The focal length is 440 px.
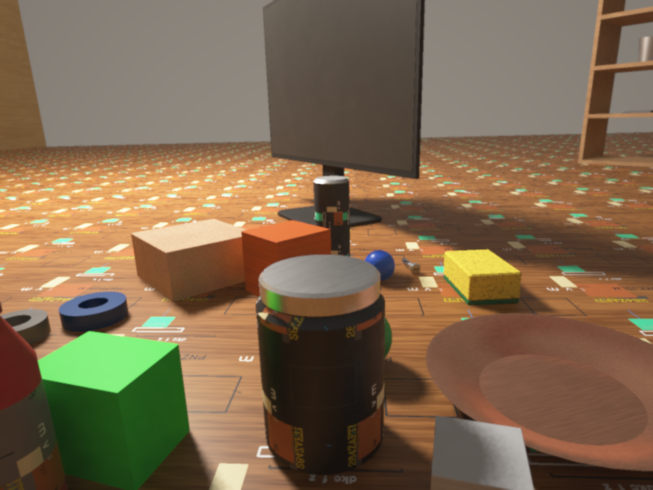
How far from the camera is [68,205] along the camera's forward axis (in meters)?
1.254

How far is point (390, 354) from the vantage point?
1.374 ft

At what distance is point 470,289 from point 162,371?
0.358 m

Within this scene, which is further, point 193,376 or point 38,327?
point 38,327

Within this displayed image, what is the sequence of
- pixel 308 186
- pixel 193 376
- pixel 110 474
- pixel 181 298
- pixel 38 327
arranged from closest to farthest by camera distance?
pixel 110 474 → pixel 193 376 → pixel 38 327 → pixel 181 298 → pixel 308 186

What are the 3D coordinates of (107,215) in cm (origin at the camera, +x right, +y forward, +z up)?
(-55.1, 110.2, 7.5)

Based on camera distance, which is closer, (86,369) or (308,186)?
(86,369)

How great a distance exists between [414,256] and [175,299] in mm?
373

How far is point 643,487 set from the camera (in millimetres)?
262

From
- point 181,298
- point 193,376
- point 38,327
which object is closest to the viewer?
point 193,376

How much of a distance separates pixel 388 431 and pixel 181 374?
15.3cm

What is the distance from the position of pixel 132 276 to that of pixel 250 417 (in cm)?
40.2

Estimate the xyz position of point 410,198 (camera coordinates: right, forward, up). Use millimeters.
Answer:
(231, 1210, 127)

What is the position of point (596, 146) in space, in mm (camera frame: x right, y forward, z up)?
(1240, 2015, 452)

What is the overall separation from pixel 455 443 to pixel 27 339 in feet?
1.428

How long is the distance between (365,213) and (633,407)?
706 millimetres

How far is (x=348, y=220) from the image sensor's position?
64.8cm

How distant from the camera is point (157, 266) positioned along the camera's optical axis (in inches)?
22.44

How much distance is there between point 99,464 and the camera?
0.272 m

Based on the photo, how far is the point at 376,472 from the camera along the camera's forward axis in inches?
10.99

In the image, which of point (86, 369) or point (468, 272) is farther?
point (468, 272)

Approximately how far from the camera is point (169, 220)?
1.018 meters

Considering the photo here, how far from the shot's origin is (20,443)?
22.7 cm
